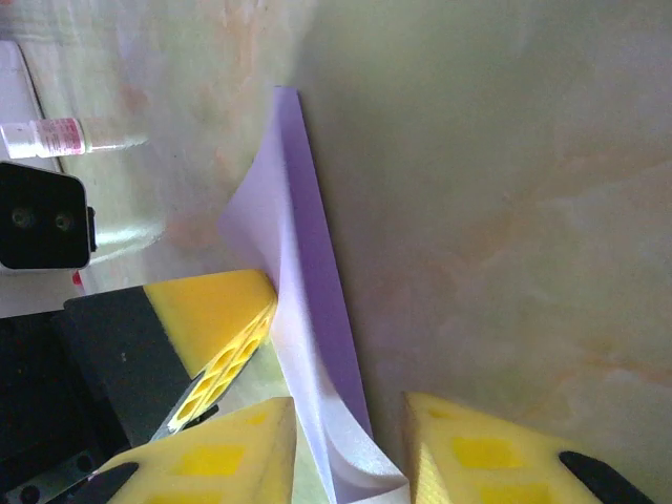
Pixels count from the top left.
Question: Check if pixel (531, 333) is closer to camera than pixel (399, 256).
A: Yes B: No
Answer: A

Question: In this picture, how far from the camera is pixel (655, 361)?
A: 12 centimetres B: 7 centimetres
Answer: B

Question: How far off is pixel (108, 295) from whoever took this picture?
A: 13 centimetres B: 25 centimetres
Answer: A

Question: Between pixel (356, 269) and pixel (549, 406), which is at greater depth?
A: pixel (549, 406) B: pixel (356, 269)
Answer: B

Question: If I drew a straight line from pixel (108, 295) to pixel (531, 333), how long would it be?
A: 6 centimetres B: 13 centimetres C: 24 centimetres
Answer: B

Question: Let me know the depth of pixel (379, 59).
A: 9 centimetres B: 32 centimetres C: 17 centimetres D: 5 centimetres
Answer: A

Question: What's the straight distance from pixel (379, 59) over to pixel (399, 256)?
A: 2 centimetres B: 5 centimetres C: 3 centimetres D: 7 centimetres
Answer: B

